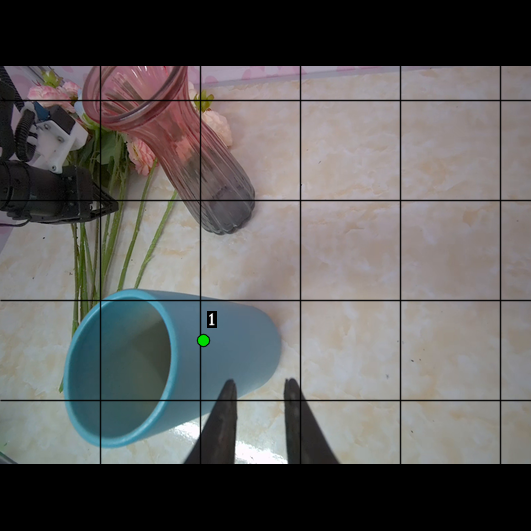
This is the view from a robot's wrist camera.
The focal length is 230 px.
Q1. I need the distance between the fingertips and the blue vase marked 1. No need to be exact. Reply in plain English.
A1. The blue vase marked 1 is 5 cm away.

